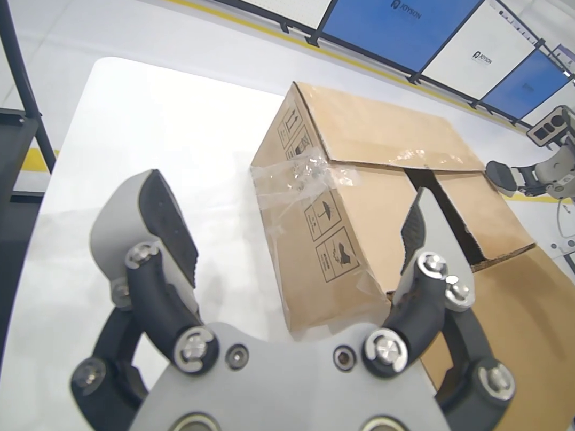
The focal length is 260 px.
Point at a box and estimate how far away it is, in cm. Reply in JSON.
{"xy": [339, 165], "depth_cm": 23.7}
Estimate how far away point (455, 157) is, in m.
0.343
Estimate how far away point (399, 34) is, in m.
2.575
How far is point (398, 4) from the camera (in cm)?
232.6
